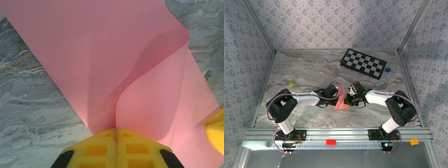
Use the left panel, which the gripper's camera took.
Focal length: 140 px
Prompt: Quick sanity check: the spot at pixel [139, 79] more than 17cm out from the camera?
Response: No

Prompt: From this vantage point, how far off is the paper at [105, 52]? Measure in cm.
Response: Roughly 9cm

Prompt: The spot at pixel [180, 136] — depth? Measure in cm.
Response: Roughly 11cm

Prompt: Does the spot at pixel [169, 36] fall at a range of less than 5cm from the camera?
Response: No

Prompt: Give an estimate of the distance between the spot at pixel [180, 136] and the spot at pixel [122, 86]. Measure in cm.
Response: Roughly 7cm

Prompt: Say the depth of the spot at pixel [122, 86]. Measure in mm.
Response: Roughly 95mm

